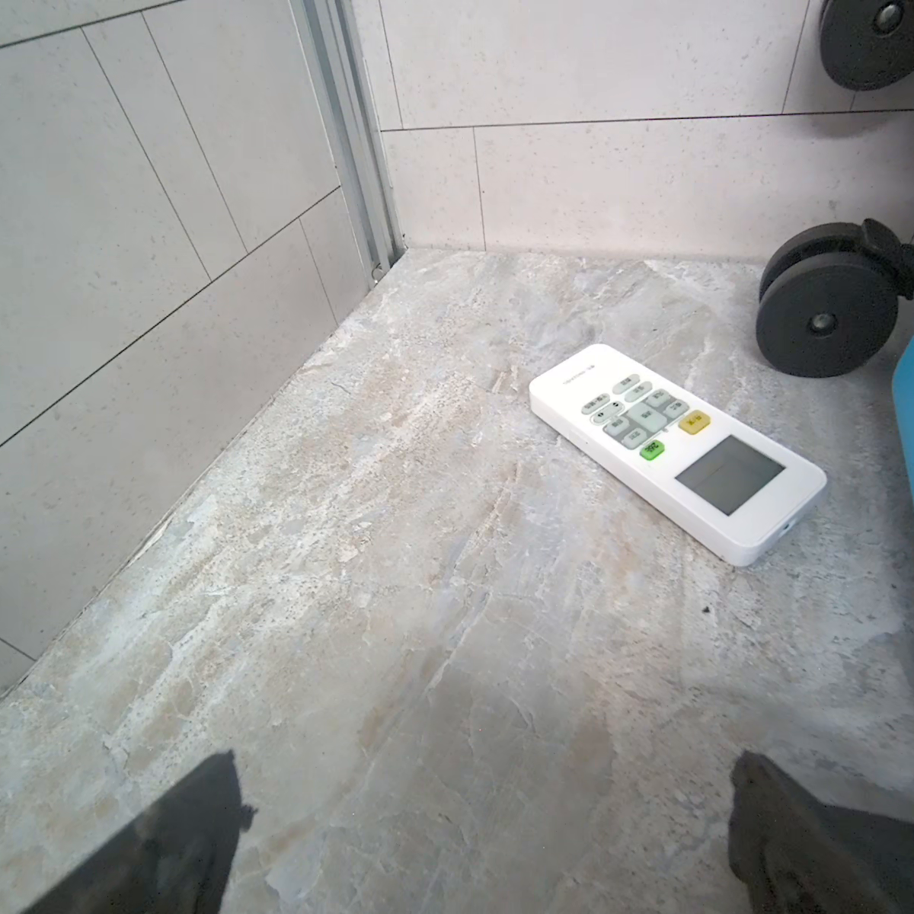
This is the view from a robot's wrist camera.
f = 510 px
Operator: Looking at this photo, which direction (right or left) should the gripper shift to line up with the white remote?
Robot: Right
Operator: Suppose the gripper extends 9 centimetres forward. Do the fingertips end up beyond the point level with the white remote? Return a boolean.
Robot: False
